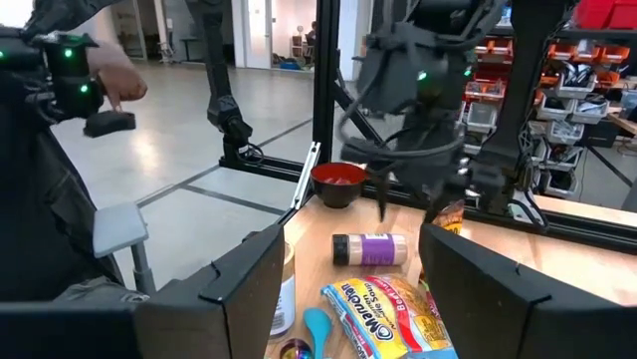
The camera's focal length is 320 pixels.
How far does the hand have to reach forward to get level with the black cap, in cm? Still 31.2 centimeters.
